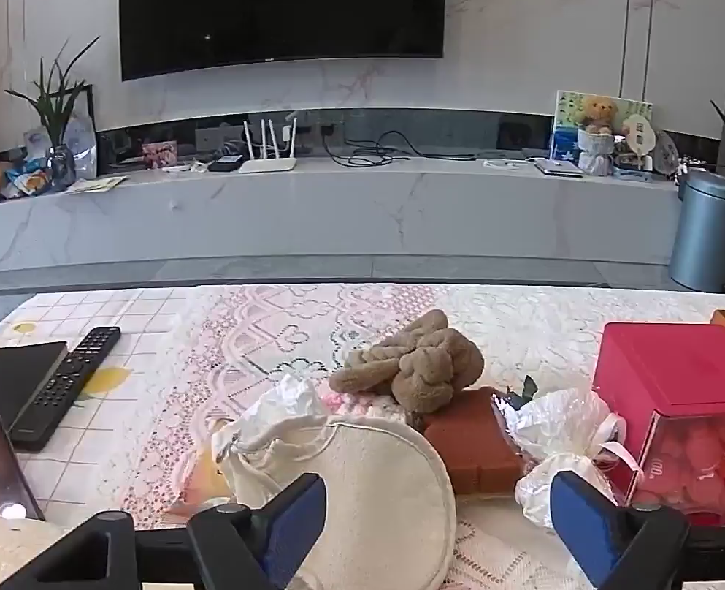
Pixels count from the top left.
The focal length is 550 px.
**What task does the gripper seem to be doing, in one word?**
Grasping

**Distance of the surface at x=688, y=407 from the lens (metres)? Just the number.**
0.28

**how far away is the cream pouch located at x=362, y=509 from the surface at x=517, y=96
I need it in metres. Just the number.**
1.91

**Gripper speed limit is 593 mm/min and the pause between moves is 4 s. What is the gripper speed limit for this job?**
593 mm/min

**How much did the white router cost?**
Can't tell from the photo

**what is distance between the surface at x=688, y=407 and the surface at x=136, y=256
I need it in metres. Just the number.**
2.11

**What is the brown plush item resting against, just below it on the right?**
A reddish-brown block

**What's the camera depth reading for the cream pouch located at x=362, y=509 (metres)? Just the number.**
0.32

